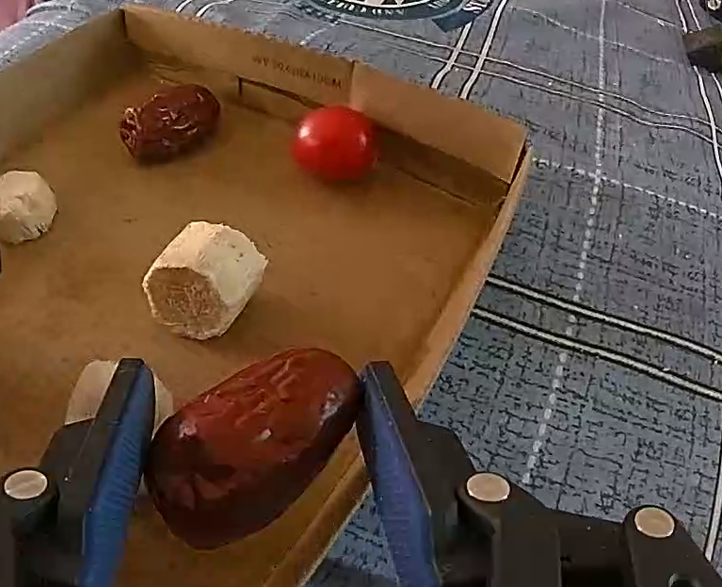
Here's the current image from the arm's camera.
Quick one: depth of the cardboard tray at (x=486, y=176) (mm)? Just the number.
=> 208
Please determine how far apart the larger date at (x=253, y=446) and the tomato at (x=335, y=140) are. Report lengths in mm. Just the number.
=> 133
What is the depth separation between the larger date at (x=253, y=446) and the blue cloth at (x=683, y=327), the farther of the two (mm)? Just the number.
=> 95
